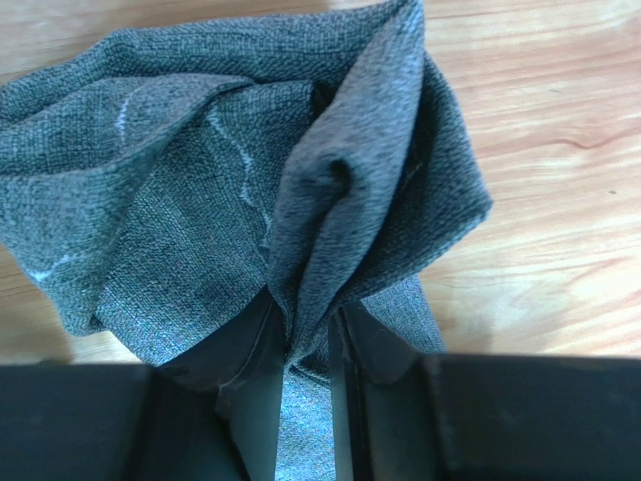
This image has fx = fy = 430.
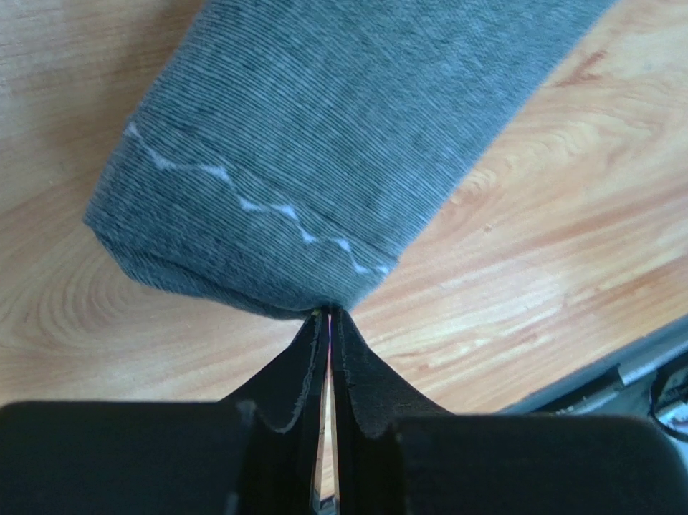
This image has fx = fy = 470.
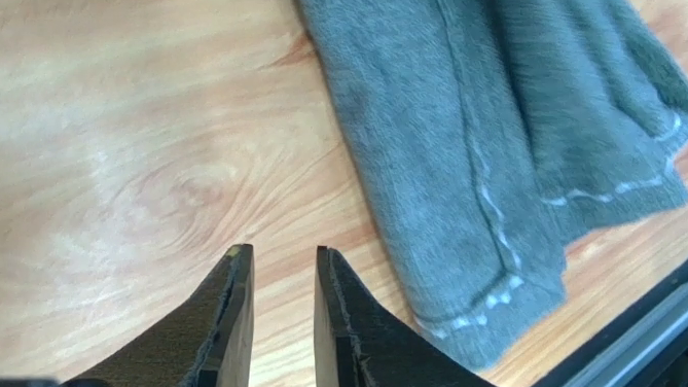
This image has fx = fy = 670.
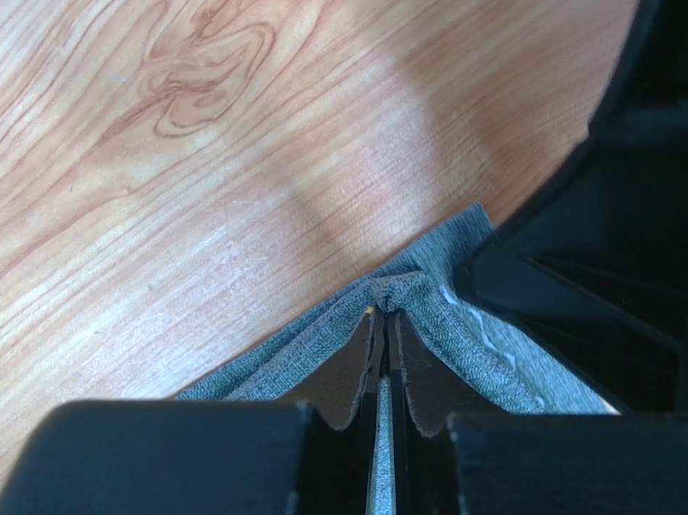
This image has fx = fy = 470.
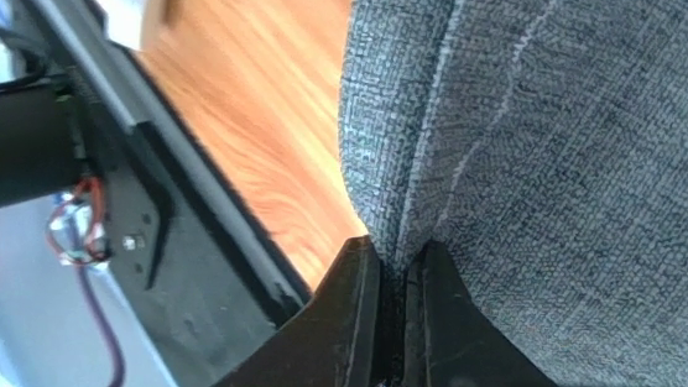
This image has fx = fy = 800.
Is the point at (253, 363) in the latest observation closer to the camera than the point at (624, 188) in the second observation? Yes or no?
Yes.
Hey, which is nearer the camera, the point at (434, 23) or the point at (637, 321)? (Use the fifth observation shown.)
The point at (434, 23).
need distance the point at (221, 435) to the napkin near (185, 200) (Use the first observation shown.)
8.5 cm.
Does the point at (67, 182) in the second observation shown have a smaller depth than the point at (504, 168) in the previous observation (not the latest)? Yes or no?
Yes.
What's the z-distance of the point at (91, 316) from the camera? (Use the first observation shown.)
13.3 cm.
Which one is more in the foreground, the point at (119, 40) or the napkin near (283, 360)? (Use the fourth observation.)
The point at (119, 40).
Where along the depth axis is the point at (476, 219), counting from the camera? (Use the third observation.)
30.2 cm.
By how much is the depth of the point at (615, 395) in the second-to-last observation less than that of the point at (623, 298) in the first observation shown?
11.7 cm.
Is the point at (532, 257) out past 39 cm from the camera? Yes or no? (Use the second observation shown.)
No.
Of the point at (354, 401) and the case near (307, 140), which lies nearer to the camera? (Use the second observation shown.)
The point at (354, 401).
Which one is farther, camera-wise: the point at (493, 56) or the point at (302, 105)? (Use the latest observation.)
The point at (302, 105).
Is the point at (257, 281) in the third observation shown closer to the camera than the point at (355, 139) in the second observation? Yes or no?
No.
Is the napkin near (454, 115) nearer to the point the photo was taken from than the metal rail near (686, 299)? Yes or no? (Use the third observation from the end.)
Yes.
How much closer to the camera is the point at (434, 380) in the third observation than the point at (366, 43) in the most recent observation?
5.2 cm.
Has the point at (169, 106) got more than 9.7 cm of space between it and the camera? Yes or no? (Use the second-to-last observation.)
Yes.
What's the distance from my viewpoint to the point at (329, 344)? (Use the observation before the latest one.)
16.2 cm.
